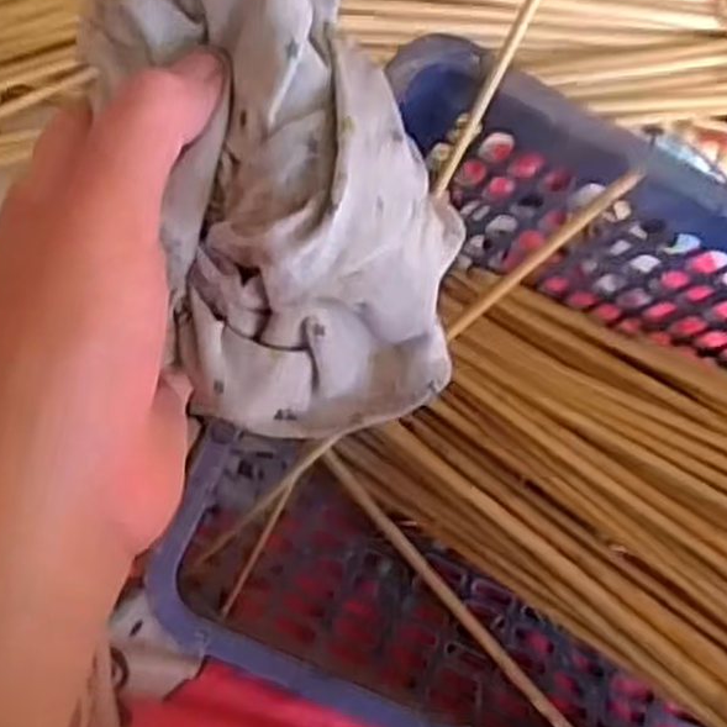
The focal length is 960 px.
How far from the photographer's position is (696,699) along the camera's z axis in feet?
1.90

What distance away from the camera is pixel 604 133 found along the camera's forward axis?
1.756ft

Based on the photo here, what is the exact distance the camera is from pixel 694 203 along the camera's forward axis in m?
0.55

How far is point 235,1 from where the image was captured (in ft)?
0.77

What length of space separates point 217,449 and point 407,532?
16.2 centimetres

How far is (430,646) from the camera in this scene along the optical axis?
2.456 feet

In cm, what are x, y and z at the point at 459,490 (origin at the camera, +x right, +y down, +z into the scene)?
(6.4, 9.0, 67.3)

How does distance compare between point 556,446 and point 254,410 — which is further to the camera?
point 556,446

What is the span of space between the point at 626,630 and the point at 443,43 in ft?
1.18

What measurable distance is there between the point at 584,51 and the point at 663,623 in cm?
49.0

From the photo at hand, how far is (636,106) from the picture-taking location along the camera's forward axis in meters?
0.87

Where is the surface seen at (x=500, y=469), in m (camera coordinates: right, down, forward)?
(0.090, 0.075, 0.669)

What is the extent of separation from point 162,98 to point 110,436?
7.6 centimetres

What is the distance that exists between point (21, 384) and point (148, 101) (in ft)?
0.23

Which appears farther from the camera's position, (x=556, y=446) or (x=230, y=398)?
(x=556, y=446)

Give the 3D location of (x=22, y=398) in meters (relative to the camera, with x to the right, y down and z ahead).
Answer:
(-0.072, 0.007, 0.196)

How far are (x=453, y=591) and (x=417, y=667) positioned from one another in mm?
65

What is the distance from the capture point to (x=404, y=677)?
2.417 ft

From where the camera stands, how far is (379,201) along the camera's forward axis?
0.785ft

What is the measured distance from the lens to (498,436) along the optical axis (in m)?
0.68
